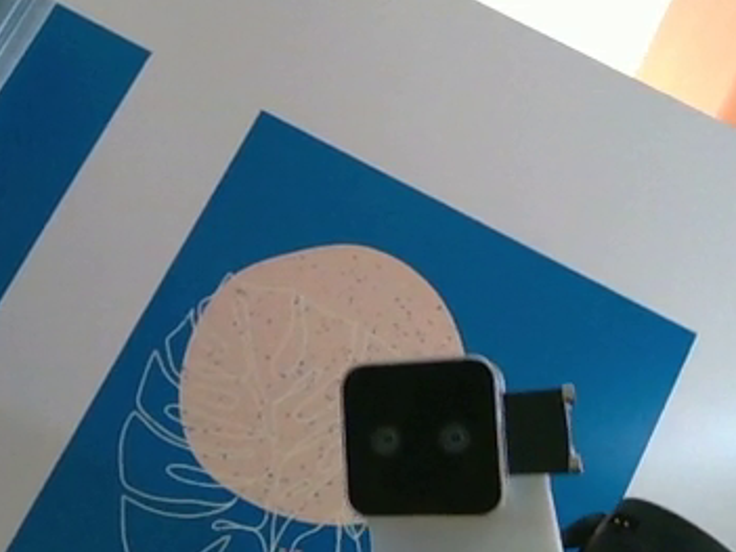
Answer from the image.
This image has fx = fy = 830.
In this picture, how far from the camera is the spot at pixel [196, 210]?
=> About 0.697 meters
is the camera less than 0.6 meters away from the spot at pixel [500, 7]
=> No
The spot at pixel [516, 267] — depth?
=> About 0.715 meters
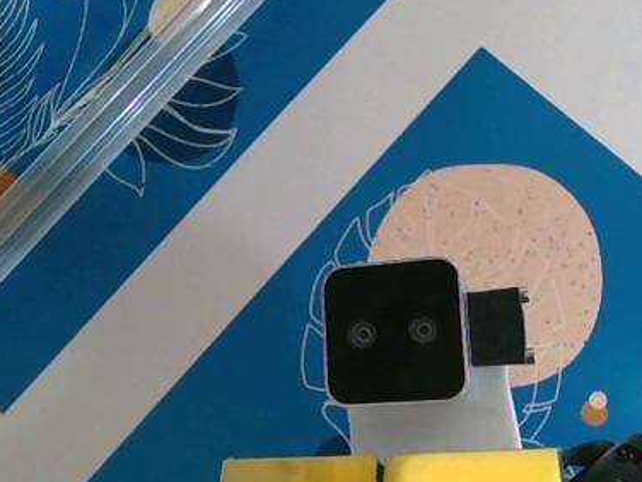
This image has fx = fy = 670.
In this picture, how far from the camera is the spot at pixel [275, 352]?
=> About 0.674 meters
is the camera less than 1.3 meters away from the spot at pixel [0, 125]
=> Yes
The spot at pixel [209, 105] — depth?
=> About 0.734 meters
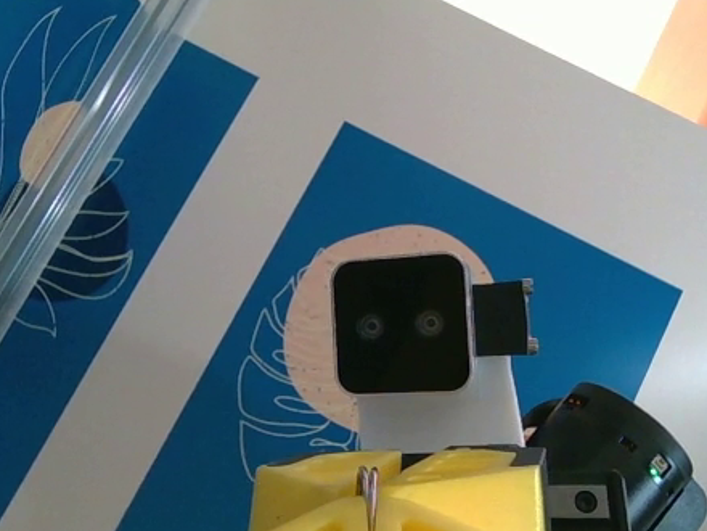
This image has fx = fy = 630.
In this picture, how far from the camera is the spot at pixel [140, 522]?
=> About 0.636 meters
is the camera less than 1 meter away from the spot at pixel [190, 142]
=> Yes
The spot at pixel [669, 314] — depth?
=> About 0.668 meters
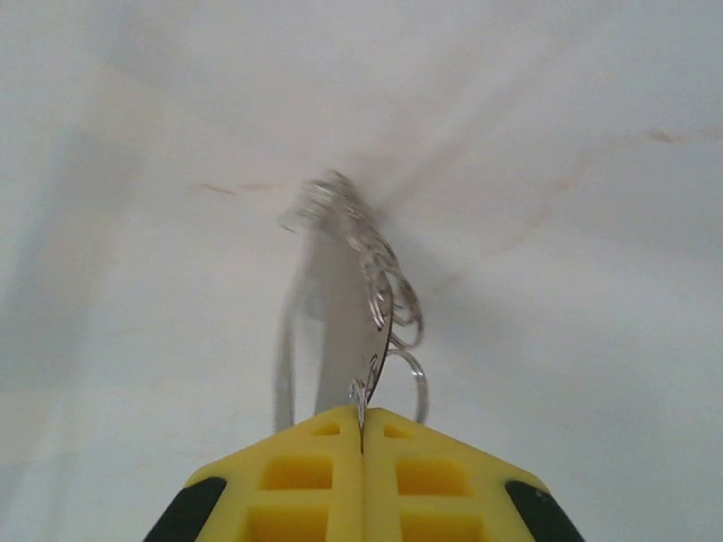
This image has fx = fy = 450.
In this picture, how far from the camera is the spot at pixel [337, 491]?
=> About 0.061 meters
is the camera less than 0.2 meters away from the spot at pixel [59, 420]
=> No
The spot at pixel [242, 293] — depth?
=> About 0.264 meters
